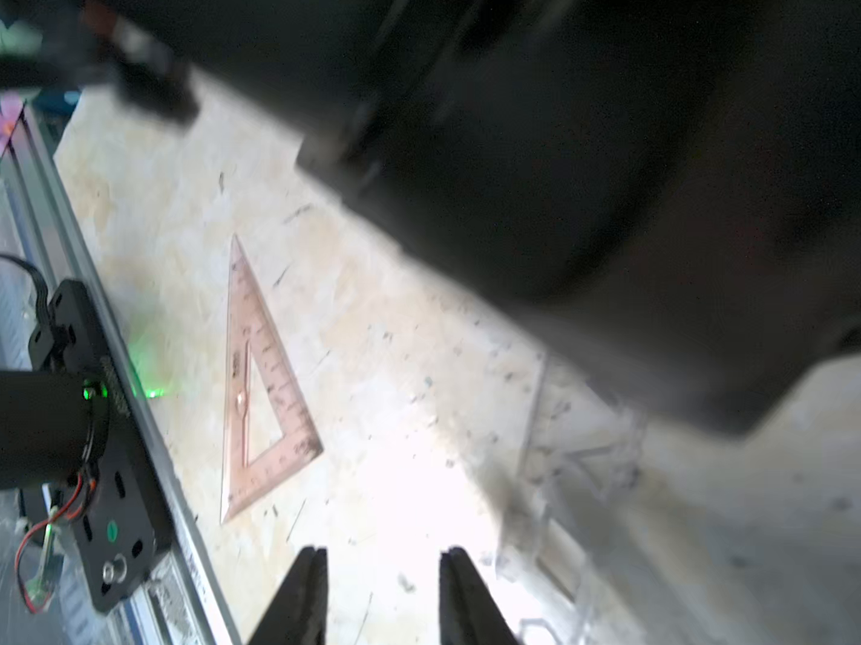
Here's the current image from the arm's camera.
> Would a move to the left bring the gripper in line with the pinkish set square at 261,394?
Yes
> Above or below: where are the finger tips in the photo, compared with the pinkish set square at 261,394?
Below
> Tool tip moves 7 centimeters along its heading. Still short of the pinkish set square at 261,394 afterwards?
Yes
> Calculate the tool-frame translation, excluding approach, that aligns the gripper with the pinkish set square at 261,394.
Left by 5.5 centimeters / down by 2.1 centimeters
